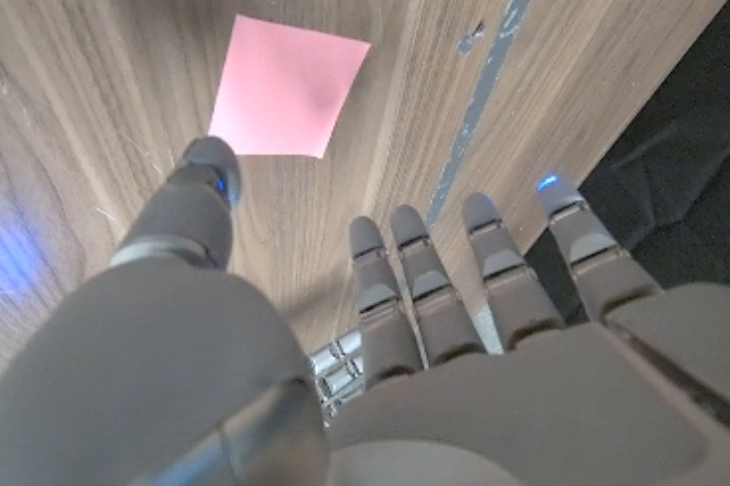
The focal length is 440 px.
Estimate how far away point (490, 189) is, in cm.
45.6
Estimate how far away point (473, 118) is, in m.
0.340
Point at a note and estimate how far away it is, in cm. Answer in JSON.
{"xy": [288, 88], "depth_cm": 23.7}
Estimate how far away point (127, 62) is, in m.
0.187
